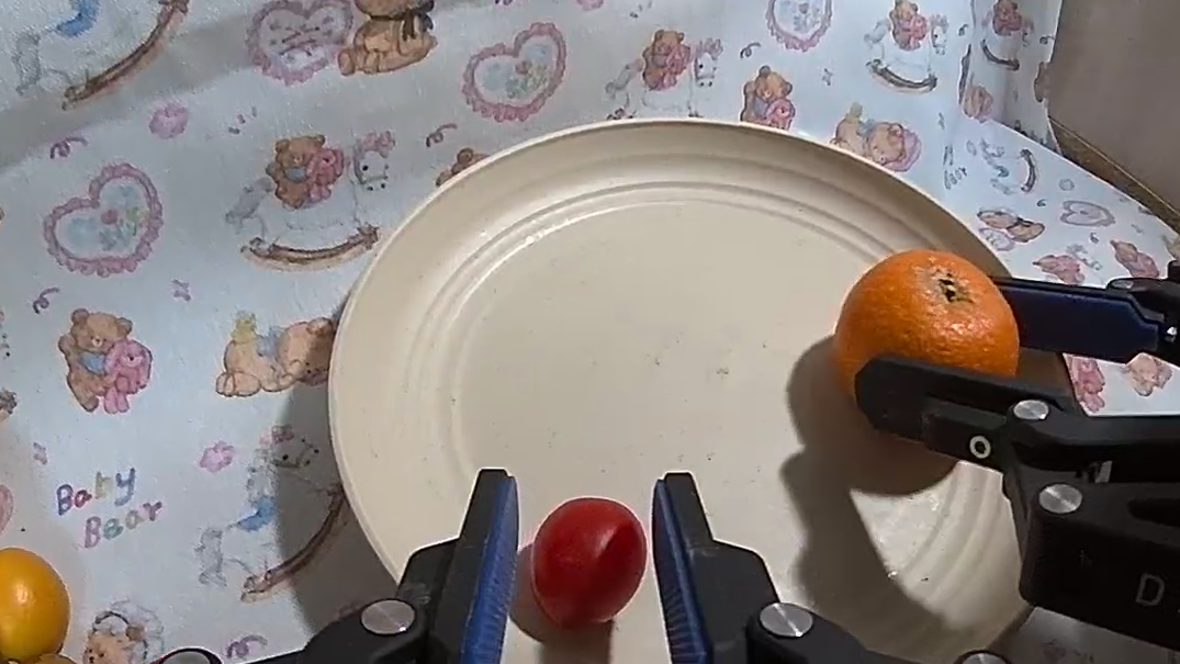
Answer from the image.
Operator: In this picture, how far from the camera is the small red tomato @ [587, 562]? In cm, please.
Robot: 12.7 centimeters.
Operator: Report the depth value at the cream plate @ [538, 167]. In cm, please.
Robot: 21.6 centimeters.
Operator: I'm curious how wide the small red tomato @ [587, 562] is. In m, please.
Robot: 0.024 meters.
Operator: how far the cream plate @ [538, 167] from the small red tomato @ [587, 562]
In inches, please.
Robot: 5.2 inches.
